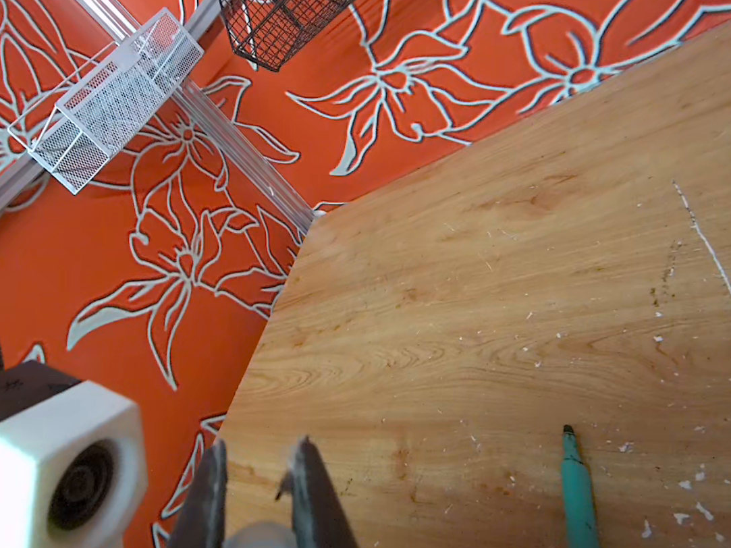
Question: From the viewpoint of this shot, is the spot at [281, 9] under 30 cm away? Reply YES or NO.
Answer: NO

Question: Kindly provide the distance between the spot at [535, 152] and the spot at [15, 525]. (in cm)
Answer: 58.7

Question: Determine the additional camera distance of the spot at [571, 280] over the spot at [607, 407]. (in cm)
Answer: 7.9

